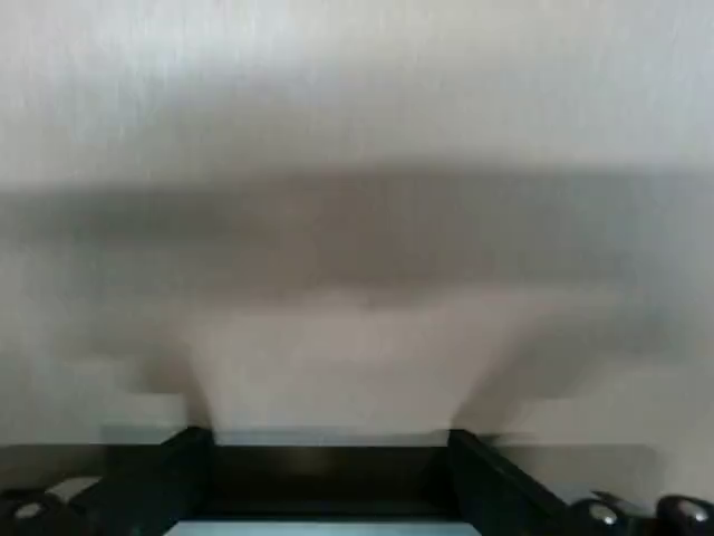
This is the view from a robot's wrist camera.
The distance from the camera to the spot at (75, 208) is 11 cm.
The distance from the camera to the spot at (143, 57) is 10 cm.
The distance from the camera to the spot at (144, 121) is 11 cm.
The distance from the camera to the spot at (2, 324) is 12 cm.
The distance from the camera to the spot at (256, 163) is 11 cm.
